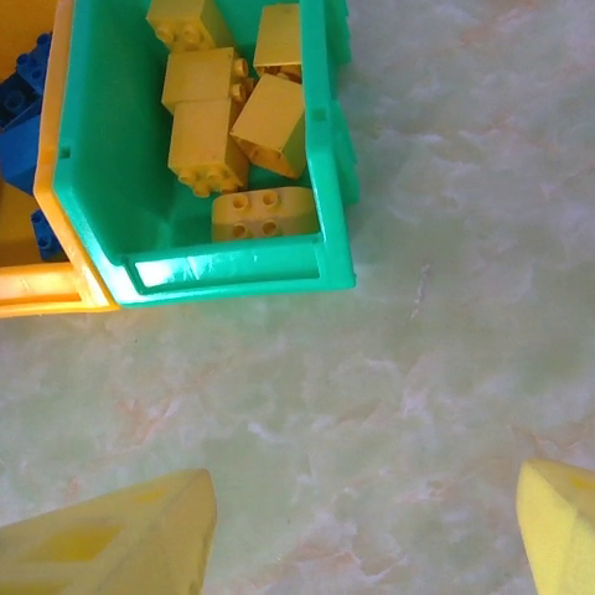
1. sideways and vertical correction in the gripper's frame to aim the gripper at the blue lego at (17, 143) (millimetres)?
194 mm to the left, 39 mm up
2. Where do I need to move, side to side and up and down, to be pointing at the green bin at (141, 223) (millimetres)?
112 mm to the left, 3 mm up
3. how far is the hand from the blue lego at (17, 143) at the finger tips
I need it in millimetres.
291 mm
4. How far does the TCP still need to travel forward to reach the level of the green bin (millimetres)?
172 mm
